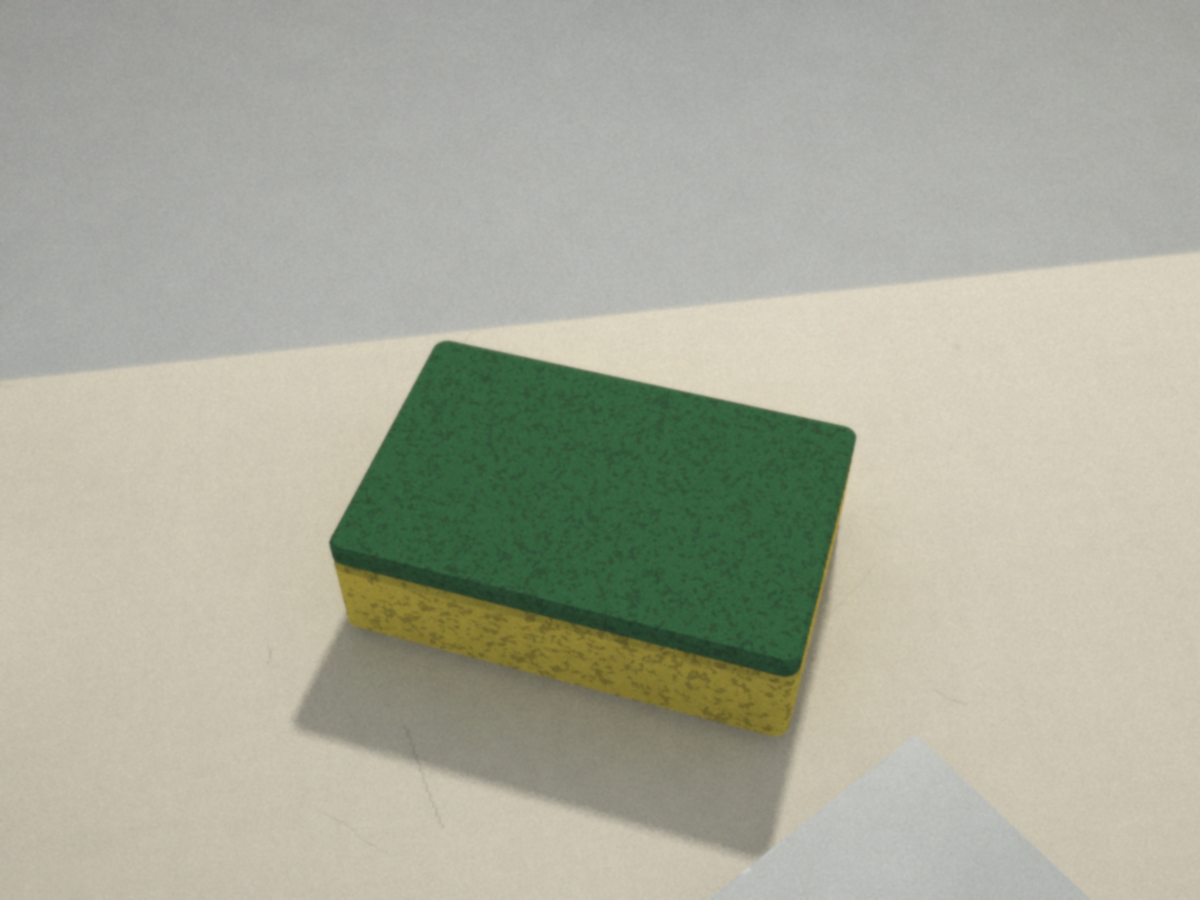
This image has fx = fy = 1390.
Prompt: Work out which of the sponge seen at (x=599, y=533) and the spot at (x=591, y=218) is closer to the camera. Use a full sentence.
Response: In the depth comparison of the sponge seen at (x=599, y=533) and the spot at (x=591, y=218), the closer one is the sponge seen at (x=599, y=533).

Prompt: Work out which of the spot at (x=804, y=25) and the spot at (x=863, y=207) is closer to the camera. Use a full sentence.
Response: In the depth comparison of the spot at (x=804, y=25) and the spot at (x=863, y=207), the closer one is the spot at (x=863, y=207).

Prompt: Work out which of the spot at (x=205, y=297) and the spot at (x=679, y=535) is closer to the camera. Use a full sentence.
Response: In the depth comparison of the spot at (x=205, y=297) and the spot at (x=679, y=535), the closer one is the spot at (x=679, y=535).

